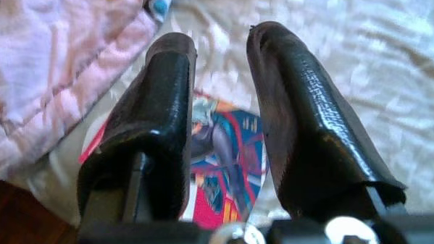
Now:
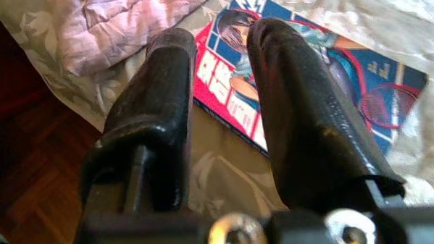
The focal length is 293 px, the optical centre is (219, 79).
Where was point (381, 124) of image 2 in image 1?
[254, 172]
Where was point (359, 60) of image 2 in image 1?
[235, 119]
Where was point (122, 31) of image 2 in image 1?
[39, 132]
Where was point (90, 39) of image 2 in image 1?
[10, 146]
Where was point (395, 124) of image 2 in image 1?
[264, 169]
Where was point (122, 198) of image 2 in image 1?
on the gripper
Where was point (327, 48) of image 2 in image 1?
[211, 113]
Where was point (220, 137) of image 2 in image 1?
hidden
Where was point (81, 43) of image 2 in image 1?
[3, 152]
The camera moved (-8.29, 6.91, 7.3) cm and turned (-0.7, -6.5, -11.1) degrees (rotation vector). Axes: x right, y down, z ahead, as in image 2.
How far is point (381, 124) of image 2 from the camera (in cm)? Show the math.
In image 1: (254, 172)
Lens distortion: small
Corrected for the turn = (254, 172) rotated by (0.7, 6.5, 11.1) degrees = (269, 178)
Parallax in x = 269 - 381 = -112 px
Pixels from centre = 269 - 219 = 50 px
Depth = (focal length * move right - pixels from centre * move ahead) / parallax = (293 * (-8.29) - 50 * 7.3) / (-112) = (-2428.97 - 365) / (-112) = -2793.97 / (-112) = 24.9 cm
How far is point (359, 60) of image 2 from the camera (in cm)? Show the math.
In image 1: (235, 119)
Lens distortion: small
Corrected for the turn = (235, 119) rotated by (0.7, 6.5, 11.1) degrees = (261, 121)
Parallax in x = 261 - 359 = -98 px
Pixels from centre = 261 - 219 = 42 px
Depth = (focal length * move right - pixels from centre * move ahead) / parallax = (293 * (-8.29) - 42 * 7.3) / (-98) = (-2428.97 - 306.6) / (-98) = -2735.57 / (-98) = 27.9 cm
